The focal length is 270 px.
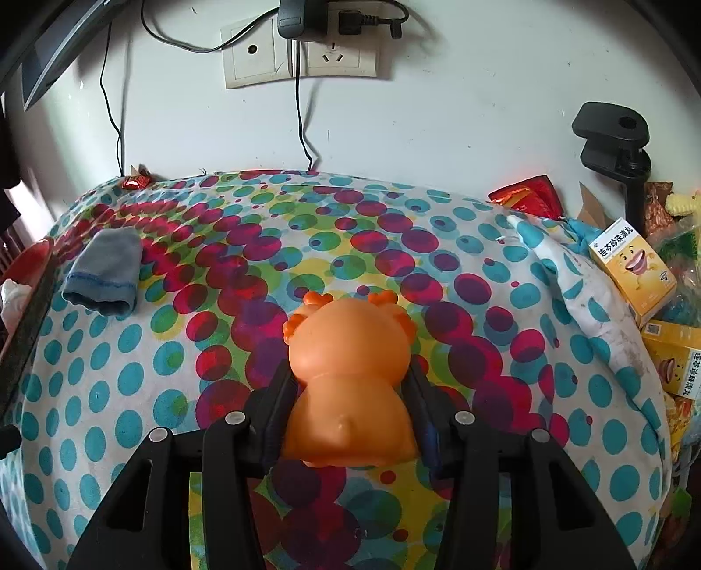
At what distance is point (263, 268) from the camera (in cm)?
18.5

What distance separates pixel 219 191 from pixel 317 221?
0.482 ft

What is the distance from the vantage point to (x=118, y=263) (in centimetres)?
15.5

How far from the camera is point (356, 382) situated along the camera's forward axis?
85 mm

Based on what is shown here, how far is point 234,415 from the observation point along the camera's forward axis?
0.07 m

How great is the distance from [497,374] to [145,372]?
209 millimetres

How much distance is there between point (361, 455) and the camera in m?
0.07

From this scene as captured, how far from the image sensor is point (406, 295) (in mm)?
167

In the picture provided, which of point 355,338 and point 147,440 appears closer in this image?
point 147,440

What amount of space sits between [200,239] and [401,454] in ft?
0.75

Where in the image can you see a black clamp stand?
[614,145]

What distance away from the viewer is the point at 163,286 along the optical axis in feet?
0.57

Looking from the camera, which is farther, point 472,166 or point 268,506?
point 472,166

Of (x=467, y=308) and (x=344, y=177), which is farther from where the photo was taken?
(x=344, y=177)

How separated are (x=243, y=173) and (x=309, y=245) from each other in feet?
0.58

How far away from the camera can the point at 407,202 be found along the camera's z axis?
0.794 ft

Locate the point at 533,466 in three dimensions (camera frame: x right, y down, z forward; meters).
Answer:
(0.050, 0.046, 0.050)

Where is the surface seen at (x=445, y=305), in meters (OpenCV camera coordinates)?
(0.060, 0.005, 0.162)

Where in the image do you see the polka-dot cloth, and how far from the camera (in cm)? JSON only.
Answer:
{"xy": [219, 307], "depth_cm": 16.2}
